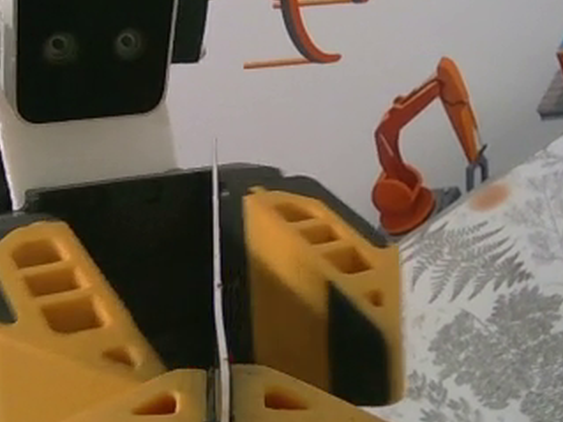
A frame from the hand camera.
1. Is point (440, 394) farther from the camera than point (272, 106), or is it the other way around?
point (272, 106)
2. How do point (30, 152) and point (334, 339) compare, which is closer to the camera?
point (334, 339)
3. Please tell me the depth of point (357, 421) as seen from the camera.
3.1 inches
4. What's the 3D distance point (272, 106) to point (440, 394)?
13.2 inches
5. How far is point (30, 152) located from point (334, 339)?
3.6 inches
